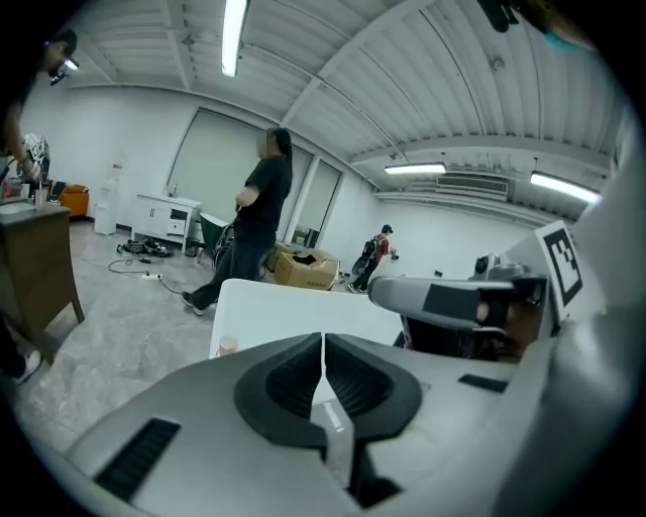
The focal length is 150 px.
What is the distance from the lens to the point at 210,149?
2.17 metres

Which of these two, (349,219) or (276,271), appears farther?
(349,219)

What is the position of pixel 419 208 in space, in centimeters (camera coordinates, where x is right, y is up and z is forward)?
(247.2, 129.7, 341.3)

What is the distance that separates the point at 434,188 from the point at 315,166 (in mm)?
2744

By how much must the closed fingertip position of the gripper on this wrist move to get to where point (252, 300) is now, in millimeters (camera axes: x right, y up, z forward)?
(-366, -159, 622)

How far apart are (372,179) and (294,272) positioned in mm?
3372

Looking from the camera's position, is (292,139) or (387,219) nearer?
(292,139)

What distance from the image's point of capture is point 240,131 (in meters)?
2.31

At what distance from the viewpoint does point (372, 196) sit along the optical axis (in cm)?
422.6

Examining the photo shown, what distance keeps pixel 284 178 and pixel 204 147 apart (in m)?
2.88

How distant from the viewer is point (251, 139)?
8.137ft

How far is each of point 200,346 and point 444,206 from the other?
4.59 m

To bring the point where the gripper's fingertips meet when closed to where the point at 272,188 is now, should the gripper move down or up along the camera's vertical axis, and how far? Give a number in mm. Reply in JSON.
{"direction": "up", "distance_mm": 486}

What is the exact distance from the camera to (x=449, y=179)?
217.0cm

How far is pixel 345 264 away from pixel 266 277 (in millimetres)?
2568

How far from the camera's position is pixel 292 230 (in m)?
3.46

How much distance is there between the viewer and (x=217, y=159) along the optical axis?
231.3 centimetres

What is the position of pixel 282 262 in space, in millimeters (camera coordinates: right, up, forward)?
(-638, -45, 2364)

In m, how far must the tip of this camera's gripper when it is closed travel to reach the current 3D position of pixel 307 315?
0.72

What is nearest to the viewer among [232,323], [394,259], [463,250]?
[232,323]

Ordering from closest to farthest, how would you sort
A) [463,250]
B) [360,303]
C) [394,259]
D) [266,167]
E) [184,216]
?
[266,167]
[360,303]
[184,216]
[463,250]
[394,259]

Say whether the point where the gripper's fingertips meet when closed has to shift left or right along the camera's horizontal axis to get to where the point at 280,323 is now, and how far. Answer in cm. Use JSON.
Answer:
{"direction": "left", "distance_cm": 19.7}

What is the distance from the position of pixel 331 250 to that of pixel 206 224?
116.39 inches

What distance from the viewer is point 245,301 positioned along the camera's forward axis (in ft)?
2.30

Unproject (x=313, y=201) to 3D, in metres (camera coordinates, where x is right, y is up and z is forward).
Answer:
(-0.223, 1.421, 3.605)

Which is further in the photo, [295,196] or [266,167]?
[295,196]

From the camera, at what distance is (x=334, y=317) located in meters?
0.87
